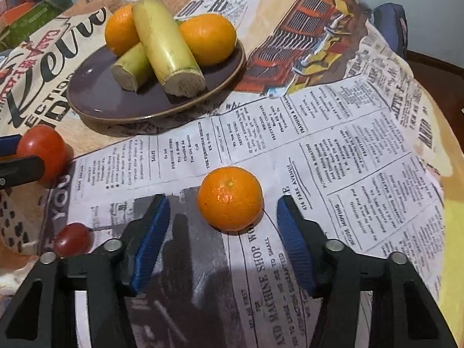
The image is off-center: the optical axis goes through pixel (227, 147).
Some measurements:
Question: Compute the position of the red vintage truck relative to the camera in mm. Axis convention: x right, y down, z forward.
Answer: (95, -109, 230)

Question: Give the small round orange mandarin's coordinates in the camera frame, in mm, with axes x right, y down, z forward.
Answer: (4, 28, 118)

